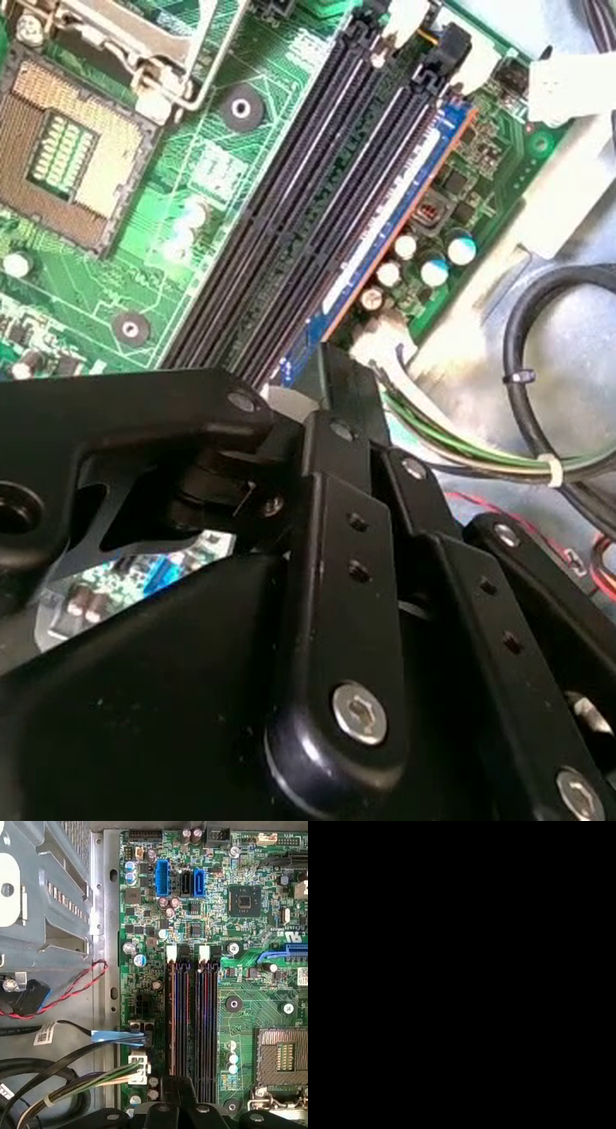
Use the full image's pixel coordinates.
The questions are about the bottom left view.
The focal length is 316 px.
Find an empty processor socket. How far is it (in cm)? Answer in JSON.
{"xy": [285, 1061], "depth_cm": 22.6}
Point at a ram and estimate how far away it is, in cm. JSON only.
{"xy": [174, 1025], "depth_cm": 21.2}
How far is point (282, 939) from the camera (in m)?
0.221
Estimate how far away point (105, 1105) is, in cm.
23.3
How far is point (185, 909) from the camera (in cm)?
21.8
